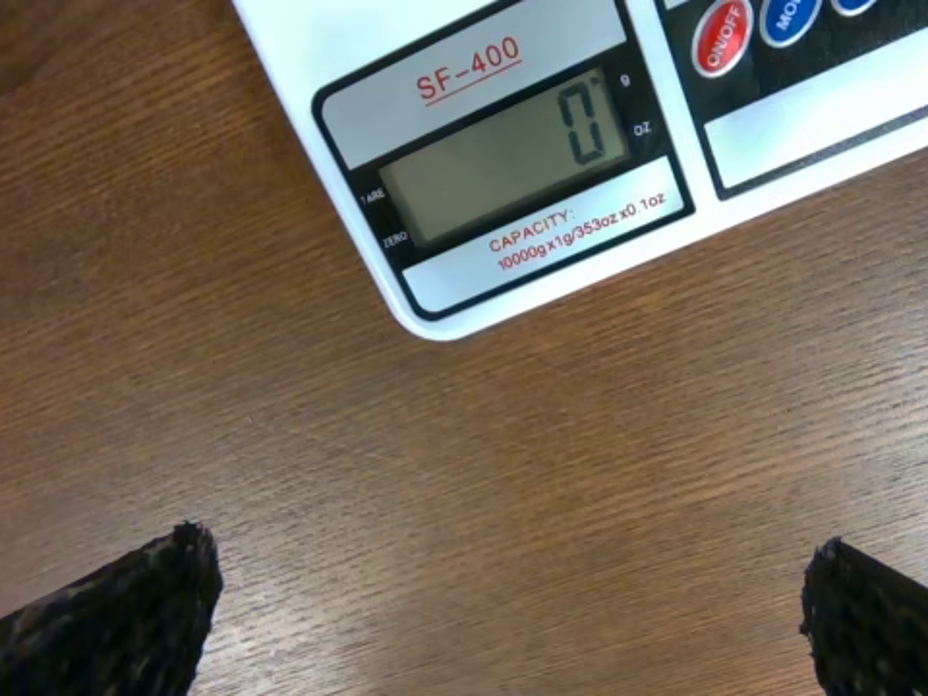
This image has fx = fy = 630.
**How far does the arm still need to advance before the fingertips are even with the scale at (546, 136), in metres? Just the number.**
0.071

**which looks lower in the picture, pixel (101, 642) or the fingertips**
pixel (101, 642)

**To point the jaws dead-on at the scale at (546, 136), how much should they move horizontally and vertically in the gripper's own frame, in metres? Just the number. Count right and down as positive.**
[0.006, -0.054]

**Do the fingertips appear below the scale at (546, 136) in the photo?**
yes

